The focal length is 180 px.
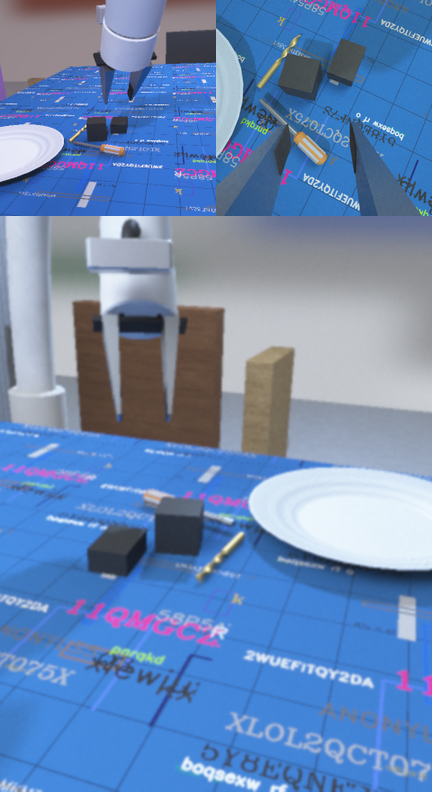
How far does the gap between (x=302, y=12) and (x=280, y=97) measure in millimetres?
122

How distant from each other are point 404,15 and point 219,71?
246 millimetres

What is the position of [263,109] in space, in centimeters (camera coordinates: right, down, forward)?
(-7.4, 0.2, 21.9)

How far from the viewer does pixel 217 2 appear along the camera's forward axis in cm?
25.0

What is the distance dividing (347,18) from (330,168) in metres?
0.193

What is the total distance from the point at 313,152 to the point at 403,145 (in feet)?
0.342

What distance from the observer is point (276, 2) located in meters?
0.246

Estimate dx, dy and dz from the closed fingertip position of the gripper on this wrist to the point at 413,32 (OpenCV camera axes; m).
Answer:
(0.120, -0.115, 0.111)

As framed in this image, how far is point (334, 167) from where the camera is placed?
202mm

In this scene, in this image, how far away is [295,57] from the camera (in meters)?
0.190

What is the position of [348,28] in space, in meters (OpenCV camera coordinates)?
(0.032, -0.104, 0.233)

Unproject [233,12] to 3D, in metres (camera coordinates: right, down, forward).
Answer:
(-0.122, -0.129, 0.246)

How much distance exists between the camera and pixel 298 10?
0.794 ft

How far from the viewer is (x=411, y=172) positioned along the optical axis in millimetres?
196

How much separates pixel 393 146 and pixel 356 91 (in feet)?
0.253

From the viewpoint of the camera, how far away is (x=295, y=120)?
0.702ft

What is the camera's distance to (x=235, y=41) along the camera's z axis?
0.237m

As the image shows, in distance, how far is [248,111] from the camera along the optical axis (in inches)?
8.62

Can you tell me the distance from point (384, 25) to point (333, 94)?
11.7cm
